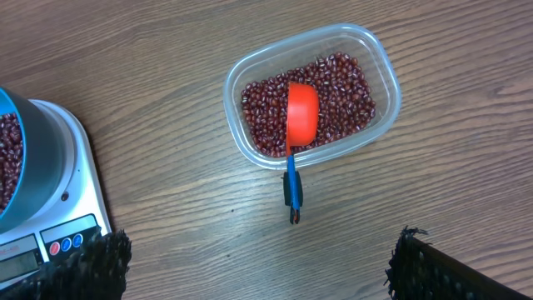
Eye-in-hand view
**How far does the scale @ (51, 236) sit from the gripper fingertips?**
Looks like 32.9cm.

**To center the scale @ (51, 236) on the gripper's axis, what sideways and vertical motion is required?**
Move 24.4cm to the left and 14.7cm down.

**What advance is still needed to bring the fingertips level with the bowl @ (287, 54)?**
Around 21.4cm to go.

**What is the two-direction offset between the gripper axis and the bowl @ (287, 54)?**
Go 2.2cm to the right and 4.4cm up.

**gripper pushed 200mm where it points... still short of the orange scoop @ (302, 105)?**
No

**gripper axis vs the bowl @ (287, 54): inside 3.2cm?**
No

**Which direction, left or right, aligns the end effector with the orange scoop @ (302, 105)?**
Looks like right.

